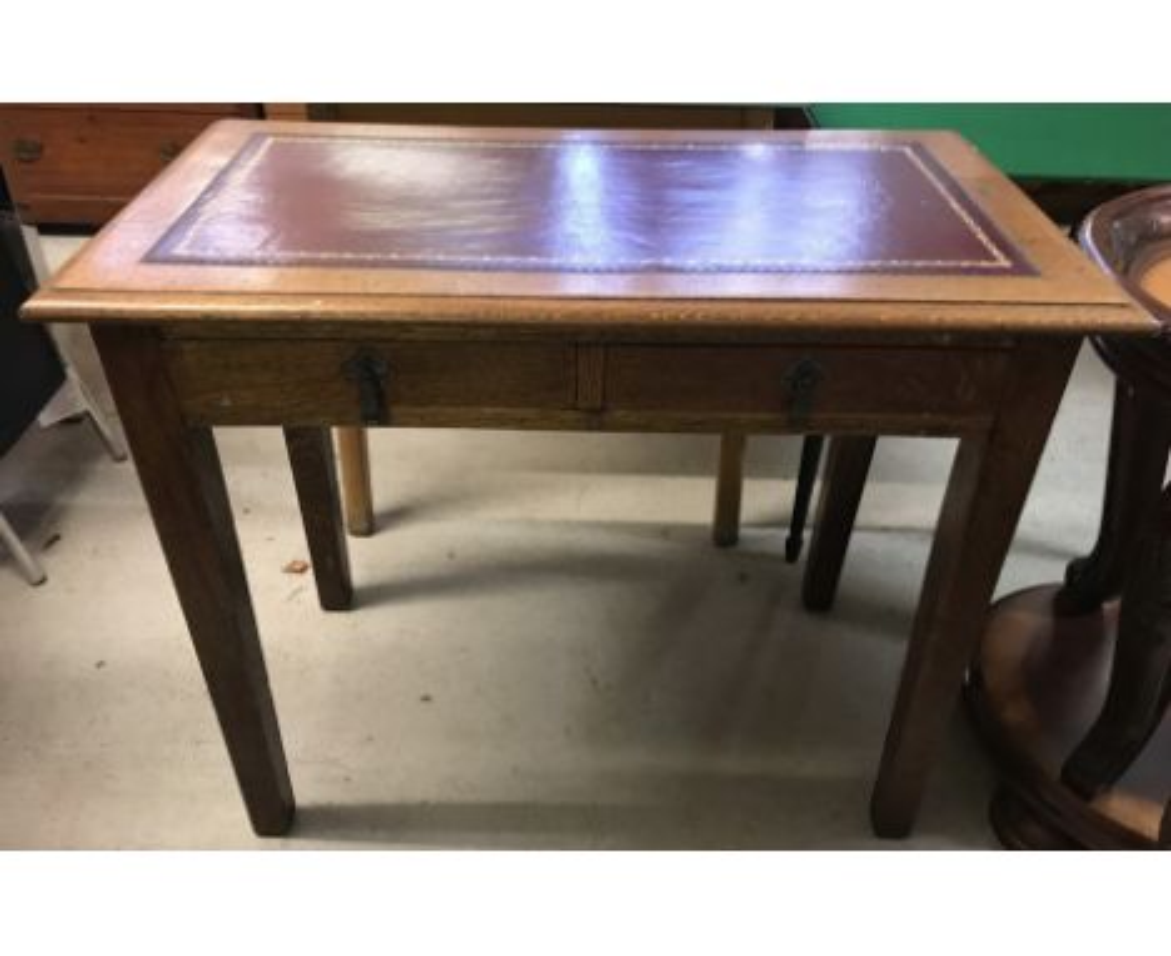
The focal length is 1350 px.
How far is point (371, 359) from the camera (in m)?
1.330
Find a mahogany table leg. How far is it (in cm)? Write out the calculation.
Pixel: (203, 566)
Edge pixels: (128, 331), (283, 832)
Size in pixels = sqrt((283 - 128)**2 + (832 - 331)**2) = 524 px
Real size ~ 57.0 cm
Distance = focal length * real size / size in pixels = 1350 * 57.0 / 524 = 146.9 cm
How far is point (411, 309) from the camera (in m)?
1.292
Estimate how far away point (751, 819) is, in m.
1.764
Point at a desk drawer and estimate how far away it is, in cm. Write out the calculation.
Pixel: (339, 381)
Edge pixels: (173, 376), (574, 381)
Size in pixels = sqrt((574 - 173)**2 + (381 - 376)**2) = 401 px
Real size ~ 40.0 cm
Distance = focal length * real size / size in pixels = 1350 * 40.0 / 401 = 134.7 cm
